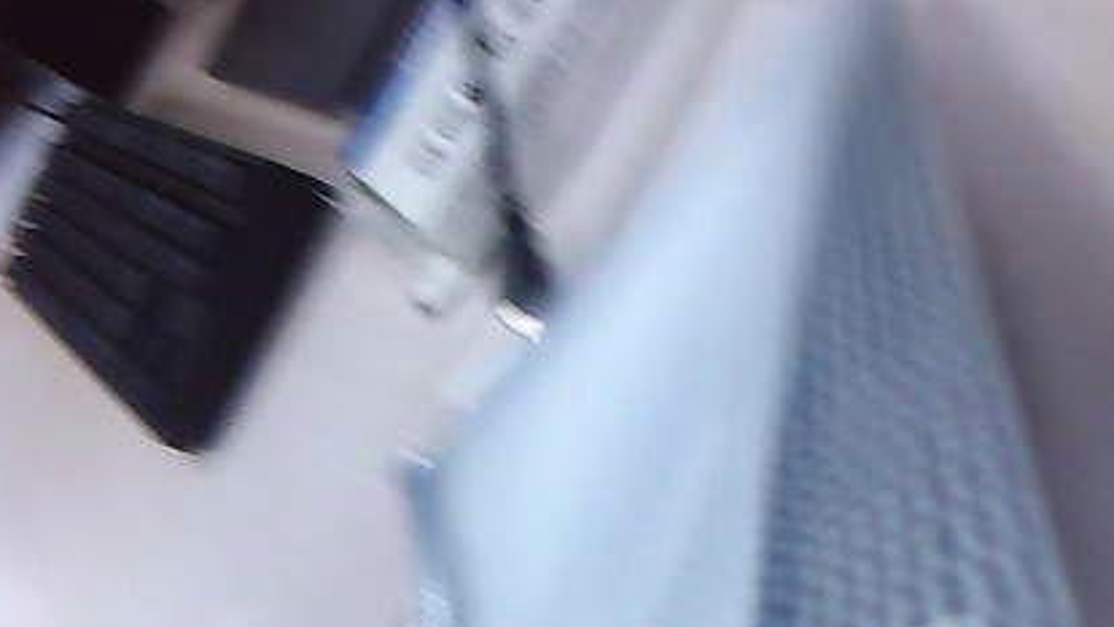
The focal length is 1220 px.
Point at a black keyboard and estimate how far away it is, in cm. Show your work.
Location: (165, 240)
Opposite edges: (97, 374), (209, 141)
Span in the image = sqrt((209 - 97)**2 + (374 - 141)**2) = 259 px
Real span ~ 13.1 cm
Distance from the camera = focal length * real span / span in the image = 1220 * 13.1 / 259 = 61.7 cm
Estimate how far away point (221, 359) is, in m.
0.550
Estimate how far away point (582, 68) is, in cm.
45.7
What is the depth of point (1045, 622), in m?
0.253
